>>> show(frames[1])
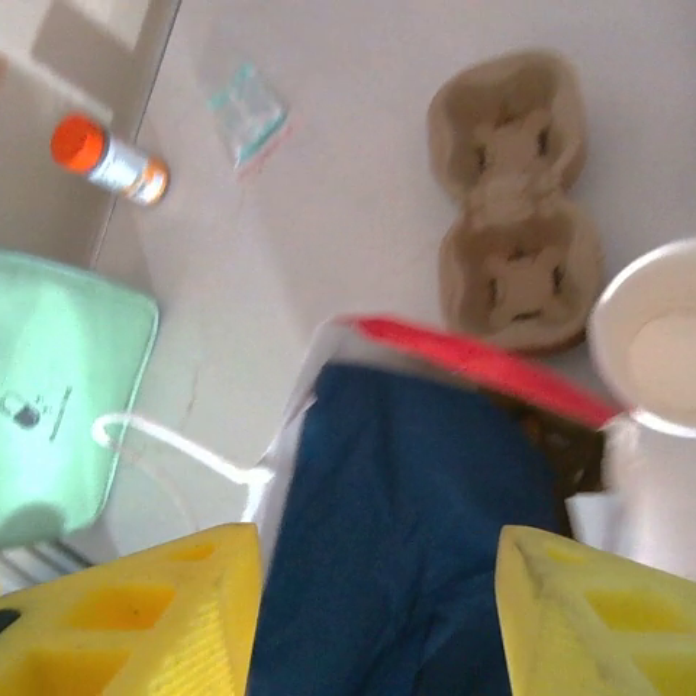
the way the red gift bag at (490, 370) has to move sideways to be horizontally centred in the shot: left.
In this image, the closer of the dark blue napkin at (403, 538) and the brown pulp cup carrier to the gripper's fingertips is the dark blue napkin.
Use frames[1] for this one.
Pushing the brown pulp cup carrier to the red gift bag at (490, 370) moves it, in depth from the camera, closer
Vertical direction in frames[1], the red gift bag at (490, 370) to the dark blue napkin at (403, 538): down.
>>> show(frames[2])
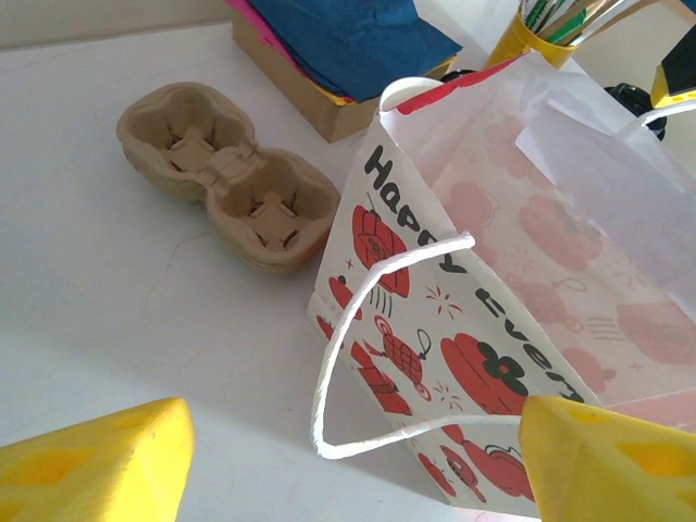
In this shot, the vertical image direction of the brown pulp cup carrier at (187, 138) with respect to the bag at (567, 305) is up.
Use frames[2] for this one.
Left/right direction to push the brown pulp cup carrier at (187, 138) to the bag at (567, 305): right.
